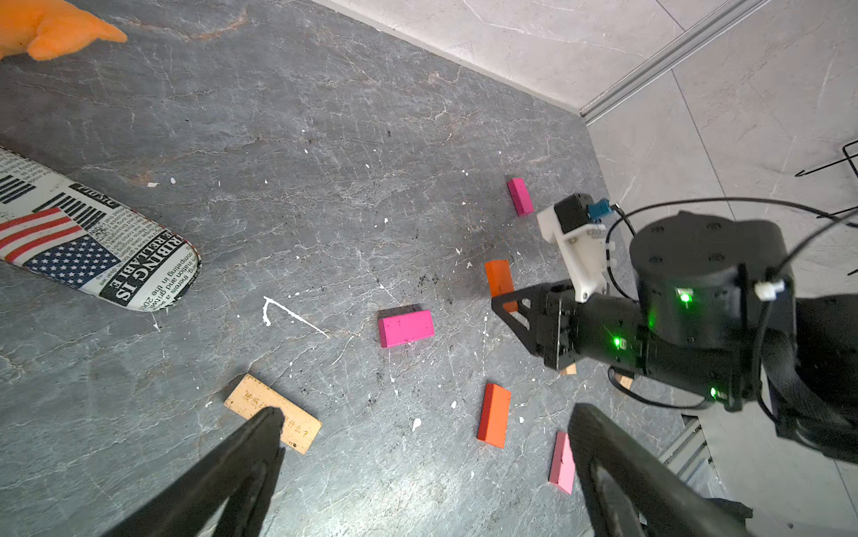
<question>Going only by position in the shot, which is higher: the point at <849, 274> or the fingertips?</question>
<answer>The point at <849, 274> is higher in the shot.</answer>
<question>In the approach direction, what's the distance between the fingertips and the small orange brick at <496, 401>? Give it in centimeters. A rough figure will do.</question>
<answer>That'd be 19 cm.</answer>
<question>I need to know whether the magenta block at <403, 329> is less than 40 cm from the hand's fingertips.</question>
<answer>yep</answer>
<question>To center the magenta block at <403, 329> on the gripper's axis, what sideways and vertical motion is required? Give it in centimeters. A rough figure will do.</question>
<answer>To center the magenta block at <403, 329> on the tool axis, the gripper moves 3 cm to the left and 12 cm down.</answer>
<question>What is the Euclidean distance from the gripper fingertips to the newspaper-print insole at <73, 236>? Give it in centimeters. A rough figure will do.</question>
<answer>About 26 cm straight-line.</answer>
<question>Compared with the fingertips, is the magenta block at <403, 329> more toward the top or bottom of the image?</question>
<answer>The magenta block at <403, 329> is closer to the top edge than the fingertips.</answer>
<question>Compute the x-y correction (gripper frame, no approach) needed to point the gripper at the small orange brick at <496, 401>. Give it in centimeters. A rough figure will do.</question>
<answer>Go 8 cm to the right and 22 cm down.</answer>
